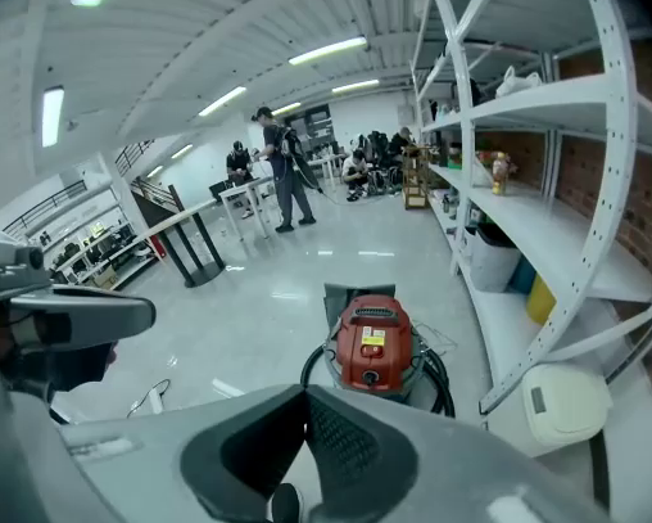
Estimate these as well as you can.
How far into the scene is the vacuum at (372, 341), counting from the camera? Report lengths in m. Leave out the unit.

0.487

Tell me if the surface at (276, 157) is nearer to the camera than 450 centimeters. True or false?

true

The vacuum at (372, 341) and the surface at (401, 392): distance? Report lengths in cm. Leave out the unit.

16.6

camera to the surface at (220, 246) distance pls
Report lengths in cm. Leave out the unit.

283.7

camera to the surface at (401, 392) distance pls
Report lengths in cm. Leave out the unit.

44.1

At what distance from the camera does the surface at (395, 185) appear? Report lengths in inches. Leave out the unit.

138.6

